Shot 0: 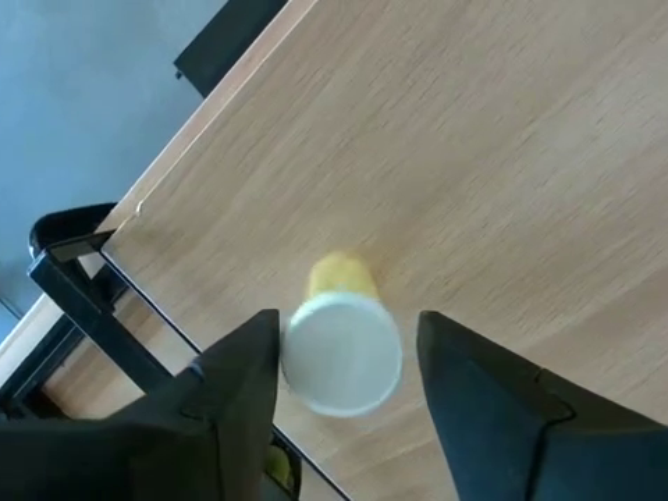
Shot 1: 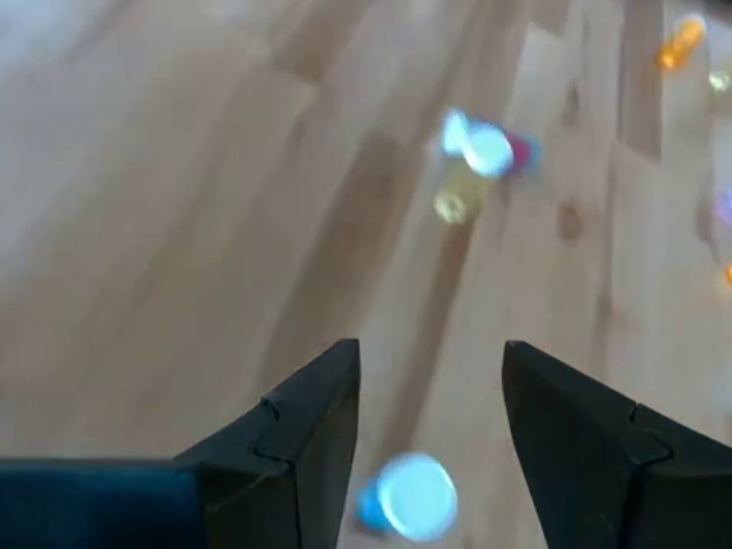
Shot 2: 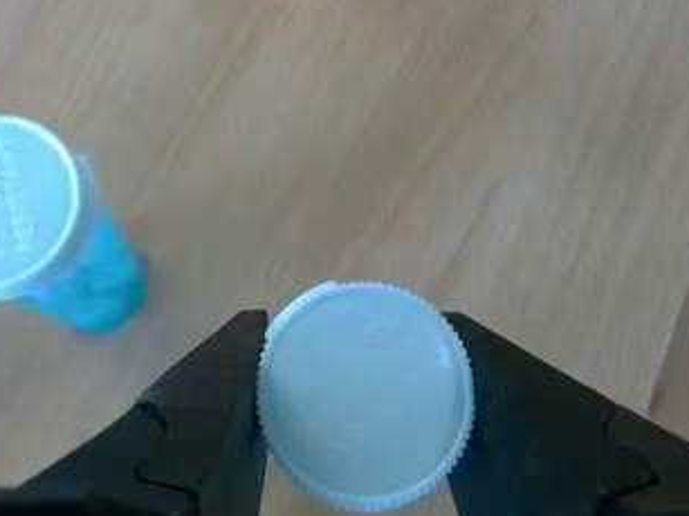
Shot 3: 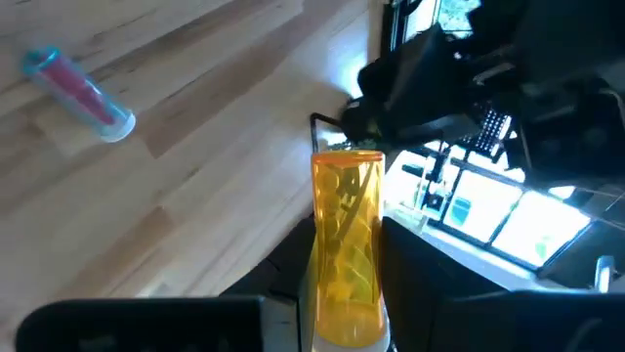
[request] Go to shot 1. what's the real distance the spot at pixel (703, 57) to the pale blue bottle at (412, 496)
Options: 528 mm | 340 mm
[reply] 528 mm
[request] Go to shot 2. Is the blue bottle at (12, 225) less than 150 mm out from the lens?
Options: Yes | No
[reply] Yes
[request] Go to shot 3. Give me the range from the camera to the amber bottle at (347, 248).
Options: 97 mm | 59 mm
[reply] 97 mm
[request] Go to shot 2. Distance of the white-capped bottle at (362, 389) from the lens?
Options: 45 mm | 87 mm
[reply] 87 mm
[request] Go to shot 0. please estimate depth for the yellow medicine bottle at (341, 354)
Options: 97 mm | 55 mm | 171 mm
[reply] 97 mm
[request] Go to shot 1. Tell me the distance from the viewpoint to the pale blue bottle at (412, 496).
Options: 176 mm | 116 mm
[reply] 176 mm
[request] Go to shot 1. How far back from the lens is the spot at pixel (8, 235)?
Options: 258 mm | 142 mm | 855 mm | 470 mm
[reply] 258 mm
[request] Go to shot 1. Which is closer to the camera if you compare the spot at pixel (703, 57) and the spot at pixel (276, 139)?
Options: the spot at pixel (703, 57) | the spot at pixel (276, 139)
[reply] the spot at pixel (276, 139)
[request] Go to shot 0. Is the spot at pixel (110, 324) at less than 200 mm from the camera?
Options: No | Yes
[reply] Yes
